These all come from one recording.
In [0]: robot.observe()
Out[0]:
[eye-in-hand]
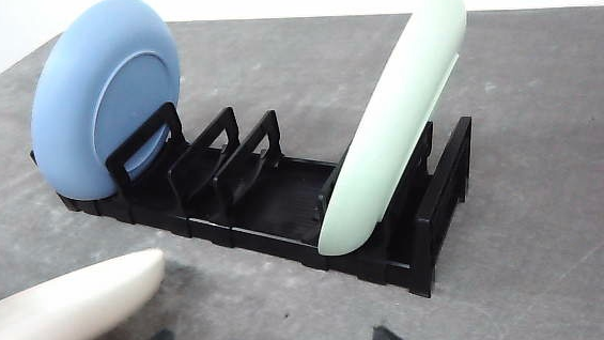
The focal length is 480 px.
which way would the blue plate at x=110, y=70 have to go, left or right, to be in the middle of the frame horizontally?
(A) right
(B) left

A

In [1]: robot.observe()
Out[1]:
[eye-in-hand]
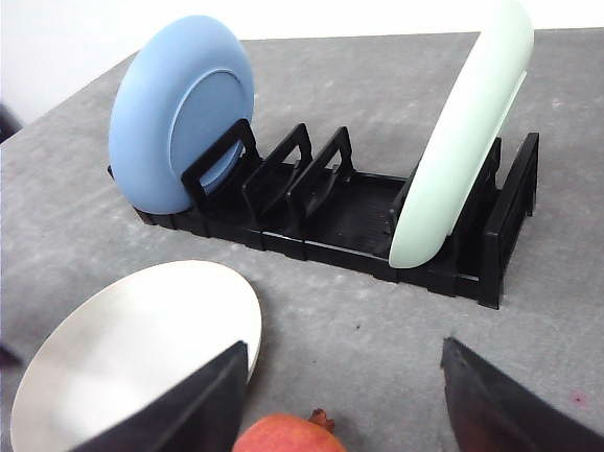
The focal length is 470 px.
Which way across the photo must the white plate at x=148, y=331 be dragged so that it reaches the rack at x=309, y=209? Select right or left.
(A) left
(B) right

B

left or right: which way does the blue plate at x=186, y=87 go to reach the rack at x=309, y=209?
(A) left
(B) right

B

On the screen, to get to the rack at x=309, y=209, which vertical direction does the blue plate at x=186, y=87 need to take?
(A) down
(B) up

A

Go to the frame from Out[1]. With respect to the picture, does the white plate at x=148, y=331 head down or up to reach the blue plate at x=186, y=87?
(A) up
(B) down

A

